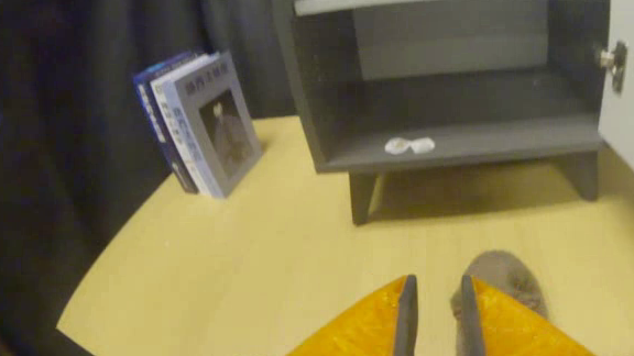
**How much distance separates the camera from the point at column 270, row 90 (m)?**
Roughly 0.919m from the viewpoint.

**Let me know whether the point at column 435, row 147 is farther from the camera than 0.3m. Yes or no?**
Yes

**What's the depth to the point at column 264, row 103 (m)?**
About 0.947m.

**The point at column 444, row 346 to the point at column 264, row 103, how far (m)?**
Roughly 0.806m in a straight line.

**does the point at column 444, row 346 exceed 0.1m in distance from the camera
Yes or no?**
Yes

